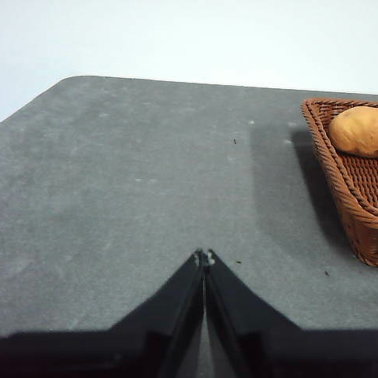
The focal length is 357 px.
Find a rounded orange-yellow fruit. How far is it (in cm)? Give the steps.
Position in the image: (369, 132)
Edges: (365, 157), (373, 107)
Apparent size = √((373 - 365)² + (157 - 107)²) = 51 px
Physical size ≈ 6.0 cm
Distance = focal length × physical size / apparent size = 357 × 6.0 / 51 = 42.0 cm
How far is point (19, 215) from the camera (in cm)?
34.0
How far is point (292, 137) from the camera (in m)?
0.530
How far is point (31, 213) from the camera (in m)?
0.345
